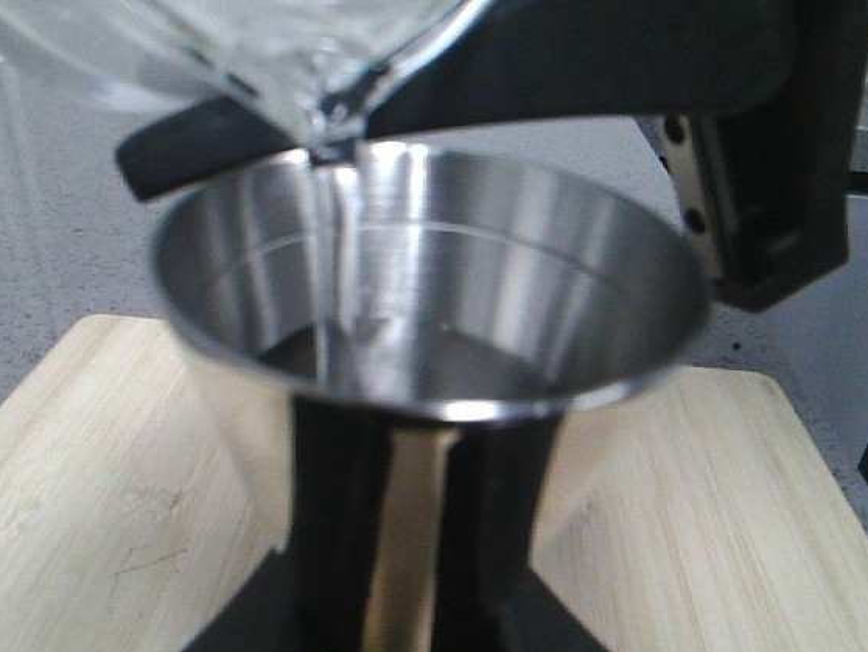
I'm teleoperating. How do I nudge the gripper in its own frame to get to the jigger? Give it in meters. 0.013 m right, 0.047 m up, 0.018 m back
